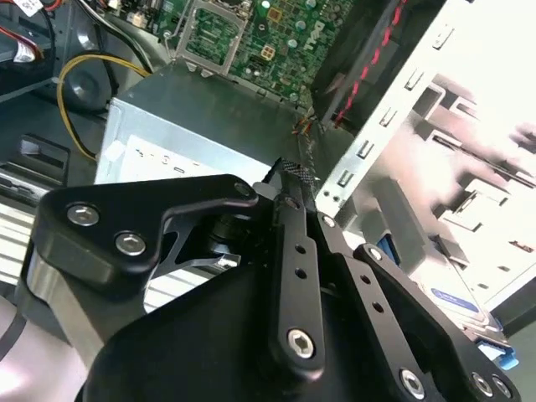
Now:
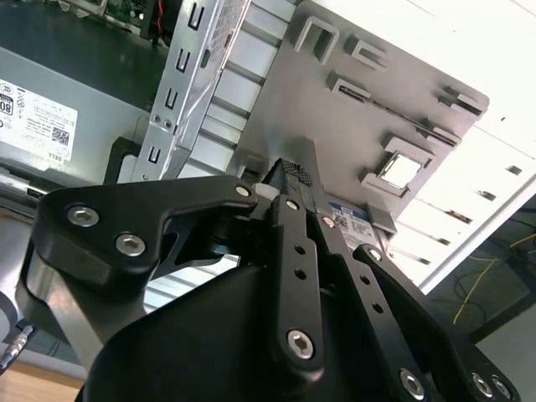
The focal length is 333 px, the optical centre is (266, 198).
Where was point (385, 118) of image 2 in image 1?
[469, 162]
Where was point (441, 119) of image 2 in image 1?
[519, 162]
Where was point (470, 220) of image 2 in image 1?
[532, 250]
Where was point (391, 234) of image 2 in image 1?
[465, 265]
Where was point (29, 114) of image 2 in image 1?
hidden
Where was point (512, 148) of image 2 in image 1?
out of view
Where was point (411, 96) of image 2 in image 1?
[496, 143]
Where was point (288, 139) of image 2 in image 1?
[376, 179]
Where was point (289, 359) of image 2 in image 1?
on the gripper
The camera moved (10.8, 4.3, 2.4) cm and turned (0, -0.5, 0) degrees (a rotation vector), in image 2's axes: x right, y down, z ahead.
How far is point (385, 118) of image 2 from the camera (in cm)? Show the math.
Match in image 1: (469, 162)
Lens distortion: small
Without the rotation = (469, 162) rotated by (0, 0.5, 0) degrees = (473, 162)
Shift in x = 473 - 385 = 88 px
Pixels from centre = 473 - 266 = 207 px
Depth = (focal length · move right - pixels from centre · move ahead) / shift = (333 · 10.8 - 207 · 2.4) / 88 = (3596.4 - 496.8) / 88 = 3099.6 / 88 = 35.2 cm
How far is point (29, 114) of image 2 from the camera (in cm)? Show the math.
Match in image 1: hidden, so can't triangulate
Estimated depth ≈ 20.4 cm
